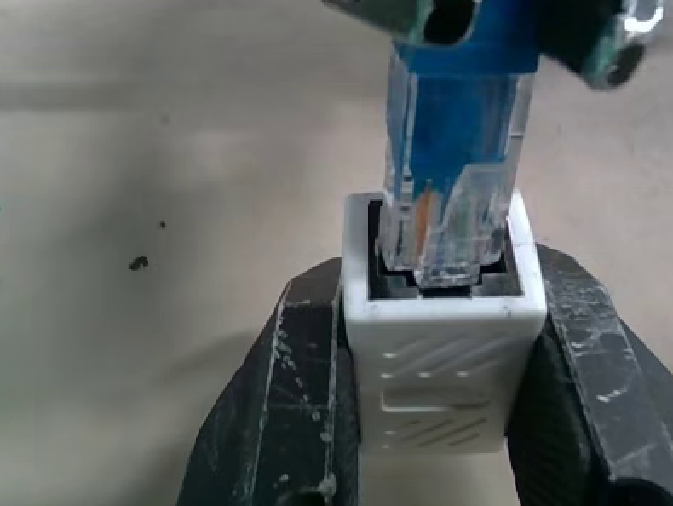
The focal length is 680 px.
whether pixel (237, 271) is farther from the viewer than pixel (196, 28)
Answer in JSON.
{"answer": false}
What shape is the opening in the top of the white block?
It's roughly rectangular.
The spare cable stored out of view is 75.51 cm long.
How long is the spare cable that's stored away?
75.51 cm
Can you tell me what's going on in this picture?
A blue cable with a clear plastic plug is held at the opening of a white connector block, which is gripped between two dark, scuffed jaws over a pale surface.
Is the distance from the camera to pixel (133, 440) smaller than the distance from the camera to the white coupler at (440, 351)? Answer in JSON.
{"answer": false}
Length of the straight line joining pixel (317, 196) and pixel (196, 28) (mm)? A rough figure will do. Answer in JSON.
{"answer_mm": 72}
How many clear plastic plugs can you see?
Just one
